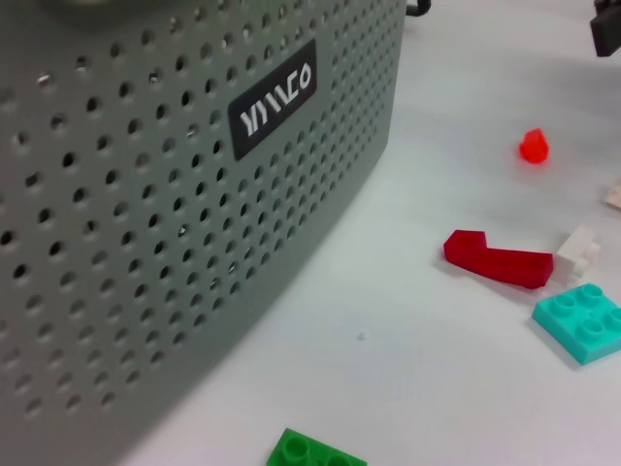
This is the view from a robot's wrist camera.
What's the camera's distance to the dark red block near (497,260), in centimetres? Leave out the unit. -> 28.6
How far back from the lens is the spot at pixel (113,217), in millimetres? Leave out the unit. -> 159
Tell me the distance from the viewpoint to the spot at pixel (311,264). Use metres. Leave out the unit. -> 0.299
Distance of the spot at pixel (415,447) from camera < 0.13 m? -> no
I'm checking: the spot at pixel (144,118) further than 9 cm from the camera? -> yes
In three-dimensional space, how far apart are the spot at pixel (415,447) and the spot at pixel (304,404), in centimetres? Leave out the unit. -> 4.5
